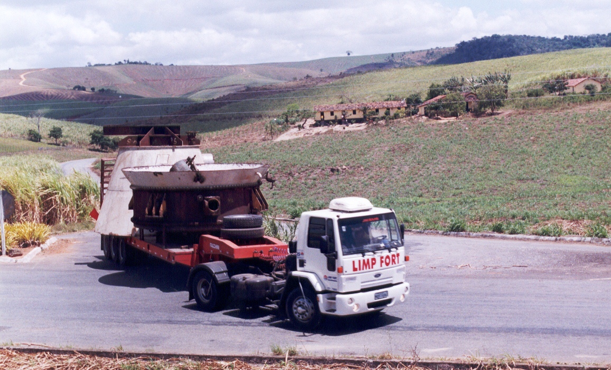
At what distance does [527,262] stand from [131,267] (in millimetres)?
10652

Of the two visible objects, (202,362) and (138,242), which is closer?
(202,362)

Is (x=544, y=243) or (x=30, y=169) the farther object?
(x=30, y=169)

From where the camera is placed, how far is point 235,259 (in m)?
11.6

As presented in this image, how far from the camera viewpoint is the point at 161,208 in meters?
13.0

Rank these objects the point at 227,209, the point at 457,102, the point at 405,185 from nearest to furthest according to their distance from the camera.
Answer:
the point at 227,209
the point at 405,185
the point at 457,102

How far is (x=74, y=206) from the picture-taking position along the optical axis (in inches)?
916

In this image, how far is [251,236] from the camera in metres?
11.9

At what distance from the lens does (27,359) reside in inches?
324

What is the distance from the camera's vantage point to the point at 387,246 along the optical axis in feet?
31.8

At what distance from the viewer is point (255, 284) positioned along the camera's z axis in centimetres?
1048

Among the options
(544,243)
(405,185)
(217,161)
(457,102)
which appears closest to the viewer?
(544,243)

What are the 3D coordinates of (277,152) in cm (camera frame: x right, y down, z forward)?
(-289, -339, 6181)

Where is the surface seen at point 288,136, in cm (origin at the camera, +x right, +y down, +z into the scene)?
(-216, -627, 7681)

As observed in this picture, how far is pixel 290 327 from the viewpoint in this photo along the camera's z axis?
996cm

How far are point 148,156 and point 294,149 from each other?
4754 centimetres

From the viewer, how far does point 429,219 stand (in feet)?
76.0

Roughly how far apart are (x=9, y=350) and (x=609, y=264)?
1350cm

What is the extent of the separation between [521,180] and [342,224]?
3321 cm

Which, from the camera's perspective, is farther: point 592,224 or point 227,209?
point 592,224

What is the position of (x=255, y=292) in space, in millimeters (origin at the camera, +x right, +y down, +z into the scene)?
(-882, 1889, 10461)

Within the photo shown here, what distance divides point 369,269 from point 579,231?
12.9 metres

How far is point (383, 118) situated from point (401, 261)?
223 feet
